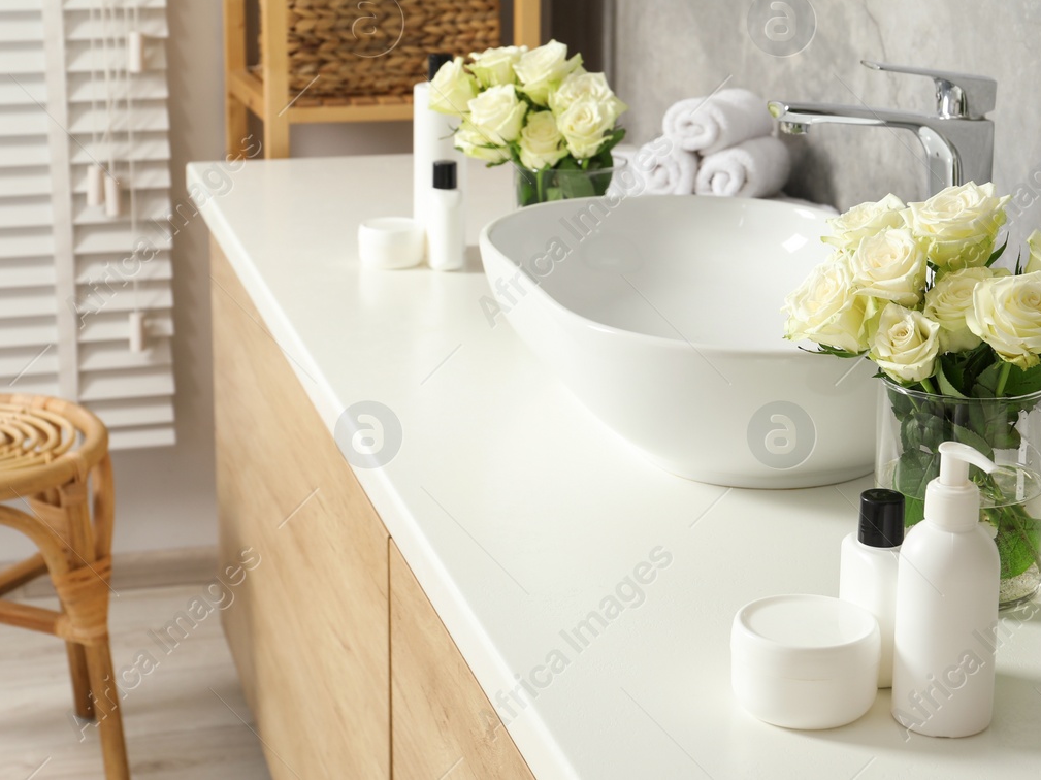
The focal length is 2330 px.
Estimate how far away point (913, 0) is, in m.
2.319
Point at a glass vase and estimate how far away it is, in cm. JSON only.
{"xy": [988, 437], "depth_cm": 163.9}
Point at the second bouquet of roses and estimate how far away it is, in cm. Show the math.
Pixel: (534, 117)
Endpoints: (443, 67), (613, 161)
Span in the image = sqrt((613 - 443)**2 + (161 - 67)**2) = 194 px
Actual span ~ 20.7 cm
Depth = focal length * actual span / span in the image = 2330 * 20.7 / 194 = 248.6 cm
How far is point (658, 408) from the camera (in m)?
1.811
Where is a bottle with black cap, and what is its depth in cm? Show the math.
Pixel: (875, 567)
Endpoints: (873, 490), (880, 686)
Span in the image = sqrt((880 - 873)**2 + (686 - 490)**2) = 196 px
Actual span ~ 13.1 cm
Depth = focal length * actual span / span in the image = 2330 * 13.1 / 196 = 155.7 cm
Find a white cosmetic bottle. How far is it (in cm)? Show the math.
Pixel: (947, 606)
Endpoints: (938, 735), (957, 444)
Span in the image = sqrt((957 - 938)**2 + (735 - 444)**2) = 292 px
Actual span ~ 18.7 cm
Depth = focal length * actual span / span in the image = 2330 * 18.7 / 292 = 149.2 cm
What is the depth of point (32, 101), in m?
3.440
